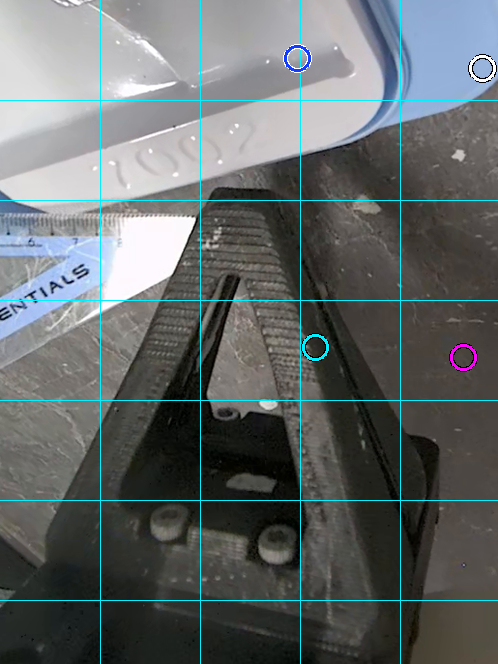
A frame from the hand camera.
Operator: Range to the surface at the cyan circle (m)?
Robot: Around 0.132 m
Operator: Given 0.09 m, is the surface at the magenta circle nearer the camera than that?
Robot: Nope
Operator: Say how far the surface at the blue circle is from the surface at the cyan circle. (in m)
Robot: Around 0.055 m
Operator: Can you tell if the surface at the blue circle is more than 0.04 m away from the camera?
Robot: Yep
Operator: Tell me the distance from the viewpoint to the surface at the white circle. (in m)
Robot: Around 0.110 m
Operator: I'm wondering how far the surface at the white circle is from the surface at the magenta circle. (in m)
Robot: Around 0.128 m
